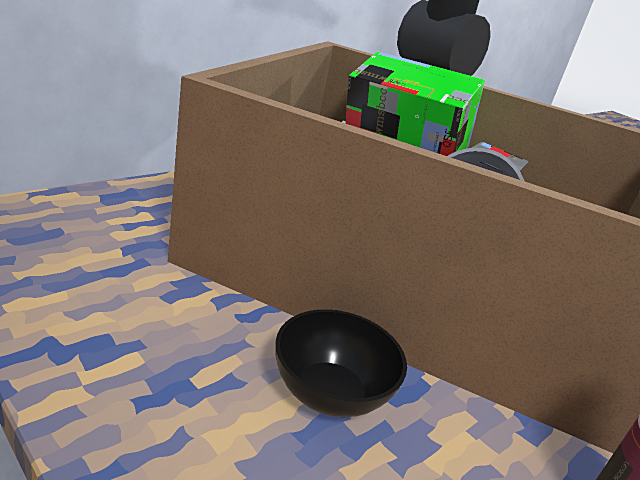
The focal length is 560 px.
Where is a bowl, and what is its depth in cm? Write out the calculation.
Location: (339, 362)
Endpoints: (277, 363), (406, 363)
Span in pixels = 406 - 277 = 129 px
Real span: about 9.2 cm
Depth = focal length * real span / span in pixels = 560 * 9.2 / 129 = 39.9 cm
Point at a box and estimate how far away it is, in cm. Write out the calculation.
Location: (414, 103)
Endpoints: (348, 86), (474, 120)
Span in pixels = sqrt((474 - 348)^2 + (120 - 86)^2) = 131 px
Real span: about 13.4 cm
Depth = focal length * real span / span in pixels = 560 * 13.4 / 131 = 57.3 cm
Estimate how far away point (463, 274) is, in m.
0.399
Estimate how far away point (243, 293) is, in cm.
48.7
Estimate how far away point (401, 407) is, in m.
0.406
